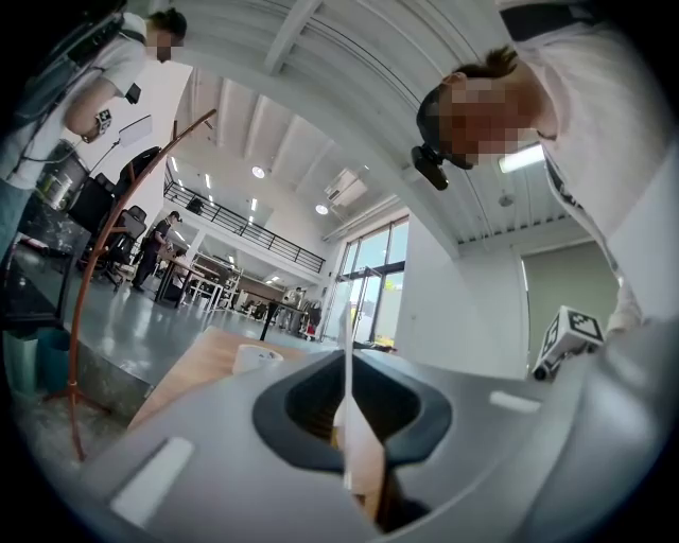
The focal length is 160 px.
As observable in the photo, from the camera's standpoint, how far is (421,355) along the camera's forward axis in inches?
102.25

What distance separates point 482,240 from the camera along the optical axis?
7.865 feet

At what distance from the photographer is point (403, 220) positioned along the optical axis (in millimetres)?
4678

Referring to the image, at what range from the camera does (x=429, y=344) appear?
101.82 inches

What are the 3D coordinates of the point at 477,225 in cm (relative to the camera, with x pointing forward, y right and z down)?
(213.7, 225.2, -77.0)

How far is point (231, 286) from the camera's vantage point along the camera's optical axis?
474.2 cm

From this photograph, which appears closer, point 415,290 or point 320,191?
point 415,290

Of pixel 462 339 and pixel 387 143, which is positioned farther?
pixel 462 339

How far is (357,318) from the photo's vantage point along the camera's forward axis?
163.44 inches

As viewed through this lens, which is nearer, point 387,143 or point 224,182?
point 387,143

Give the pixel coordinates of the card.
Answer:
(347, 365)

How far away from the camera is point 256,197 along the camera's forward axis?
5007 millimetres

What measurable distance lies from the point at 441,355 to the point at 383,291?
7.684ft

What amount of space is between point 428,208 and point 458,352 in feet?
7.666

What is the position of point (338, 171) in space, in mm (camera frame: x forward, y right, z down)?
(4339, -95, -3012)

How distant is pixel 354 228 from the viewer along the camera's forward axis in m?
5.864

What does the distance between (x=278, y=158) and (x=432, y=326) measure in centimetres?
622.7

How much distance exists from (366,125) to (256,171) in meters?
4.892
